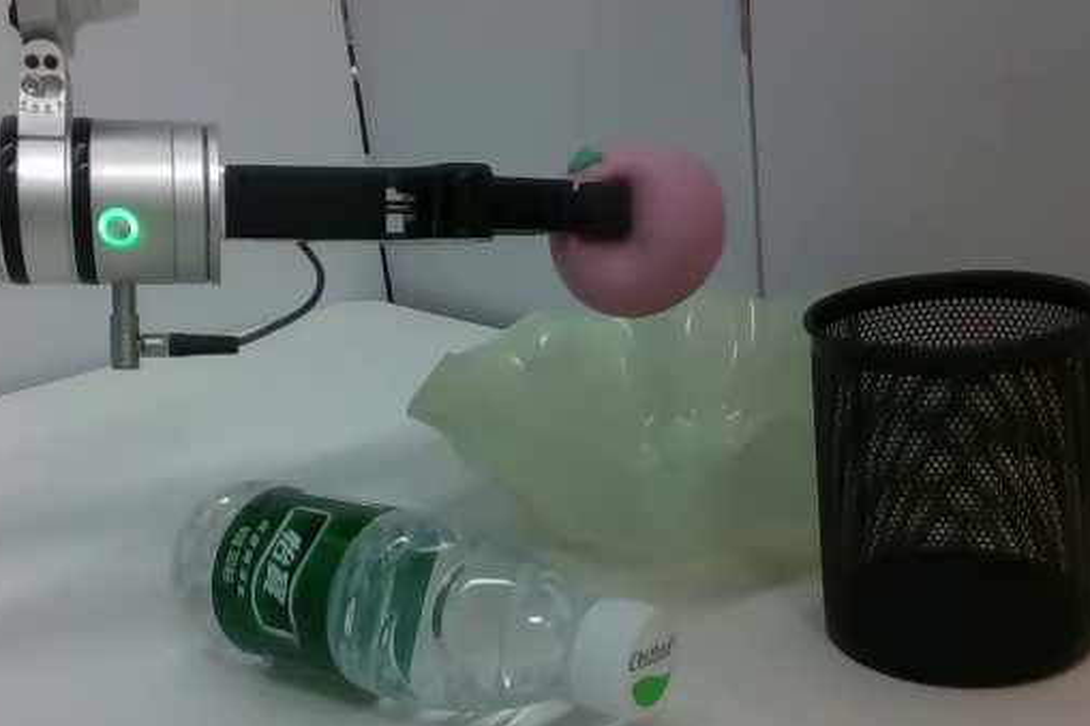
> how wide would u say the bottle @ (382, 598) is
Roughly 5.5 cm.
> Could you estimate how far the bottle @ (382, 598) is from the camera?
Roughly 38.2 cm.
